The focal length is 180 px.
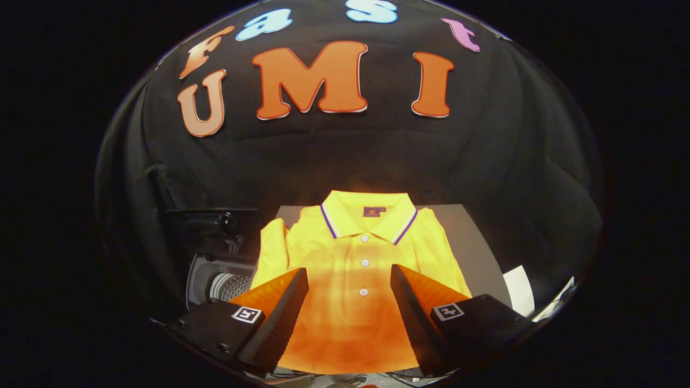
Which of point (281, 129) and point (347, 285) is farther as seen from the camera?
point (281, 129)

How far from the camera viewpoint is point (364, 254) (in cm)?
23.8

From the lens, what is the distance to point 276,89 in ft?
1.46

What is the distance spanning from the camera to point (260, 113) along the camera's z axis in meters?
0.51

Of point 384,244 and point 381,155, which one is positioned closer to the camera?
point 384,244

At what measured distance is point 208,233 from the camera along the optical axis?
0.36 metres

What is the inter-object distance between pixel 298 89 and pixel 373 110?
270mm

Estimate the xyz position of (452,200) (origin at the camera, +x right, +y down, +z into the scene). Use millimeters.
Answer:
(550, -6, 833)

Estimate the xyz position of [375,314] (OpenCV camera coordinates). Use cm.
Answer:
(3.0, 14.8, 16.0)

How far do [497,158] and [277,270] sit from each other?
103.2 centimetres

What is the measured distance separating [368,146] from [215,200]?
86.3 cm

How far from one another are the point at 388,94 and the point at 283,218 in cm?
55.2

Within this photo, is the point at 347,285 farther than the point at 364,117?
No

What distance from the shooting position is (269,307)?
80 millimetres

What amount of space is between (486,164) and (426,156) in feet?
1.22

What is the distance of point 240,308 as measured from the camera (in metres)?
0.06

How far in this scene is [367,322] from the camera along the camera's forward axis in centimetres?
15.2

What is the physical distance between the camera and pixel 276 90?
44.9cm

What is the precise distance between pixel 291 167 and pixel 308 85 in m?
0.37

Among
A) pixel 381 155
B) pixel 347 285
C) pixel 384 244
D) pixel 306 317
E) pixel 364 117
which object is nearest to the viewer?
pixel 306 317

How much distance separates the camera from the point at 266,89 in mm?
438

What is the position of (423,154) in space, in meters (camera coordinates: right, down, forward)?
(0.306, -0.220, 0.656)

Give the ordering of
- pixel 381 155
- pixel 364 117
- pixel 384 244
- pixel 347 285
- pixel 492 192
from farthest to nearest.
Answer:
1. pixel 492 192
2. pixel 381 155
3. pixel 364 117
4. pixel 384 244
5. pixel 347 285
